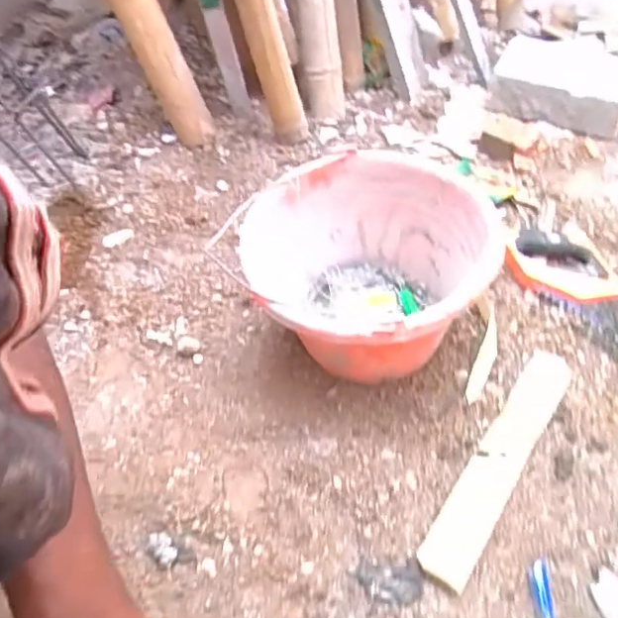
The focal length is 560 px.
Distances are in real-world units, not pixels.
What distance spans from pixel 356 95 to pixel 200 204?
0.380 meters

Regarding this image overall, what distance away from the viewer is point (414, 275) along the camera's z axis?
0.645 m

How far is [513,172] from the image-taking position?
31.42 inches

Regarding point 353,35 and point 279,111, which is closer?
point 279,111

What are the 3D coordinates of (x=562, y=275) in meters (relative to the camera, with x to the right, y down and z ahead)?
(0.301, -0.040, 0.660)

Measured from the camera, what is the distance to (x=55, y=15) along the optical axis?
1.334 m

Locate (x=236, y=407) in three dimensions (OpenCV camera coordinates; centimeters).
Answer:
(-7.4, 10.0, 58.1)

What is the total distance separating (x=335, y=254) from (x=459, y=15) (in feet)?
2.161

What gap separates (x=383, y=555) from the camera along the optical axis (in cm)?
48.2

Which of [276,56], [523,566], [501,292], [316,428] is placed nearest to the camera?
[523,566]

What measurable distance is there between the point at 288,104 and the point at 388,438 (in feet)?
1.741

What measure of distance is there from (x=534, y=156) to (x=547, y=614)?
61.5cm

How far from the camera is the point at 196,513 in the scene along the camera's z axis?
507 millimetres

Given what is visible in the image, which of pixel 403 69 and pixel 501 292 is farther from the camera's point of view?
pixel 403 69

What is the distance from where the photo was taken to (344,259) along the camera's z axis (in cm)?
66.4

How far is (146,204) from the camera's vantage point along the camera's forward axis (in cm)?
79.8

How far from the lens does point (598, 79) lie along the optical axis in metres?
0.916

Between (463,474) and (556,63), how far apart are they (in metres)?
0.762

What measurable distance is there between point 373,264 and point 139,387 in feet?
0.975

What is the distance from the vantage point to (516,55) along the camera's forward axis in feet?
3.025

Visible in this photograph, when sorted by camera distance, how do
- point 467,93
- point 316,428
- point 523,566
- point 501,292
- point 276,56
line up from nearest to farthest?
point 523,566 < point 316,428 < point 501,292 < point 276,56 < point 467,93

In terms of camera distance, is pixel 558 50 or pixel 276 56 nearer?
pixel 276 56

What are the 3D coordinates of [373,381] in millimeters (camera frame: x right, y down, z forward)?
(67, 75, 582)
